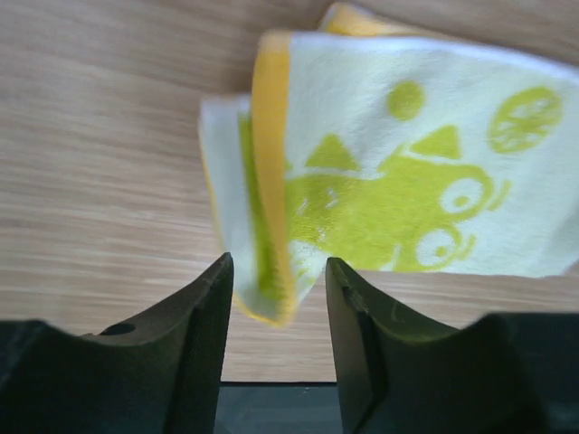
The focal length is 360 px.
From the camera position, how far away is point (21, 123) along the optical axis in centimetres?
15.2

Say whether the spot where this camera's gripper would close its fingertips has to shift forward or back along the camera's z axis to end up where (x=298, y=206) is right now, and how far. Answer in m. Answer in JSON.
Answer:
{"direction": "forward", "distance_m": 0.026}

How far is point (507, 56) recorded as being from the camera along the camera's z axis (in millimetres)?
159

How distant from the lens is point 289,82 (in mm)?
146

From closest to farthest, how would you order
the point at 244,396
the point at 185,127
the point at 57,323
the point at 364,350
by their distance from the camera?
the point at 364,350 < the point at 185,127 < the point at 57,323 < the point at 244,396

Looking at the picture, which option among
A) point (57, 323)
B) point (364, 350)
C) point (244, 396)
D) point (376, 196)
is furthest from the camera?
point (244, 396)

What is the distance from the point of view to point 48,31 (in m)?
0.133

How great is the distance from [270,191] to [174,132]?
2.06 inches

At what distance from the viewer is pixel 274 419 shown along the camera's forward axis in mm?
358

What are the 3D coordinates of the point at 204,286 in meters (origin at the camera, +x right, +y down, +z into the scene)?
(-0.025, 0.020, 0.105)

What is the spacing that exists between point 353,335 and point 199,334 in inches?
1.56

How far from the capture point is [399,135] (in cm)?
16.6

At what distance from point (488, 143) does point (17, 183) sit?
9.08 inches

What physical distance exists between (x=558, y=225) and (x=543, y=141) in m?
0.075

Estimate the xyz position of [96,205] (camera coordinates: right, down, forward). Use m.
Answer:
(-0.100, -0.007, 0.182)

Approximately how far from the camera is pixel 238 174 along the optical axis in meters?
0.165

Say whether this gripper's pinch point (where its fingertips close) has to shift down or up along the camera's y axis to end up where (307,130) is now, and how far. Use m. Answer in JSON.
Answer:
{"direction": "up", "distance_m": 0.057}

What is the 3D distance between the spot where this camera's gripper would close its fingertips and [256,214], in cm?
3.5

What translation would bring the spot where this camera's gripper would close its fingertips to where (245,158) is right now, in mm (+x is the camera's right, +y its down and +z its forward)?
(-17, -46, 12)

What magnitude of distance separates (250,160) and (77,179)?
0.086m

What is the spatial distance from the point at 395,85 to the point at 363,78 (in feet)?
0.050

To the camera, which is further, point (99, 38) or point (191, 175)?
point (191, 175)

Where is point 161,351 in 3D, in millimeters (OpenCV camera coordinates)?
(-22, 23, 60)

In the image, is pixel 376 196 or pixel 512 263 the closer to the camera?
pixel 376 196

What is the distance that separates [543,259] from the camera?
0.246m

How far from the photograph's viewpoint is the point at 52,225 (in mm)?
185
